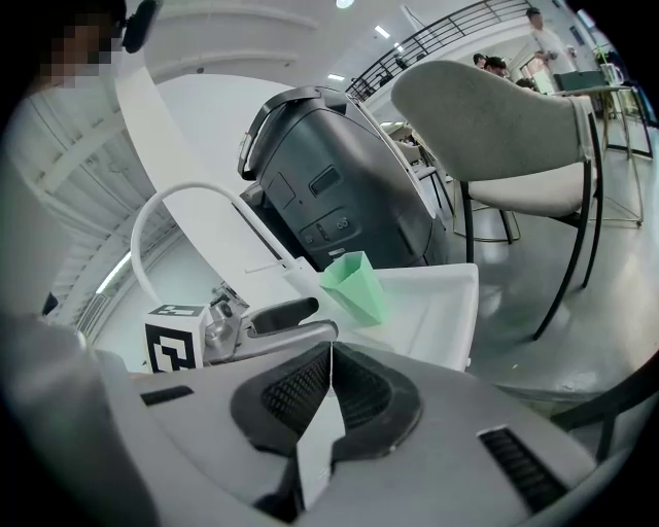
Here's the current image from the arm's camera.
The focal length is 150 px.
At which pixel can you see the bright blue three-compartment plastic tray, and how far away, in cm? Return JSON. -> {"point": null, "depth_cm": null}
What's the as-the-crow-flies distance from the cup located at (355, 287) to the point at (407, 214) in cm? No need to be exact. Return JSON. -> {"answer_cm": 48}
